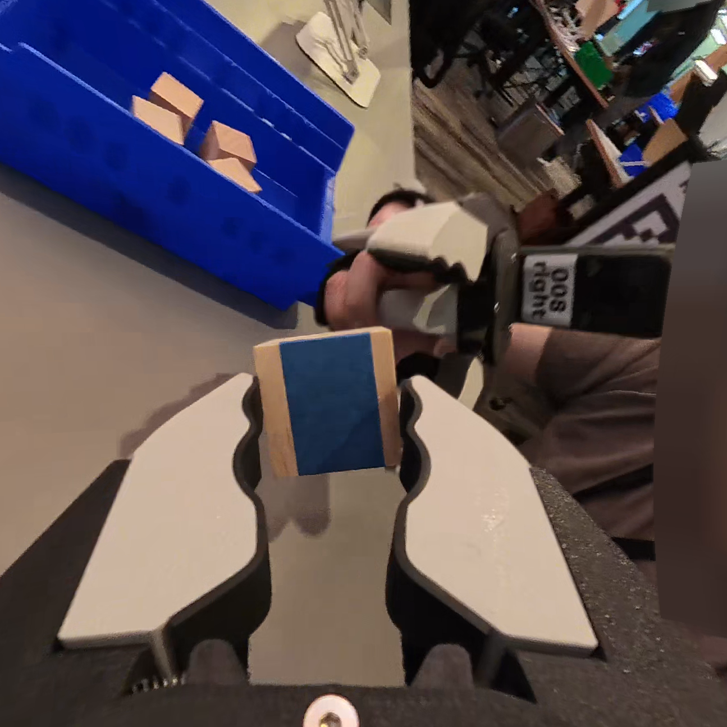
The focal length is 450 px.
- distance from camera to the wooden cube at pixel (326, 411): 126 mm
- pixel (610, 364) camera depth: 444 mm
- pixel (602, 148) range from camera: 2947 mm
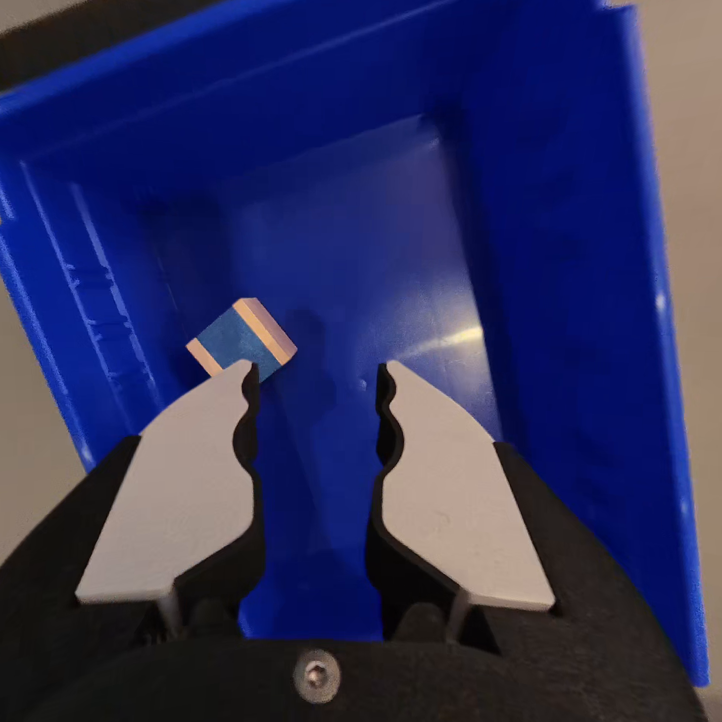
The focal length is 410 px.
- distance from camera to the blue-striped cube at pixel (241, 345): 200 mm
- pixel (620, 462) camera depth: 178 mm
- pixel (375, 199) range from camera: 231 mm
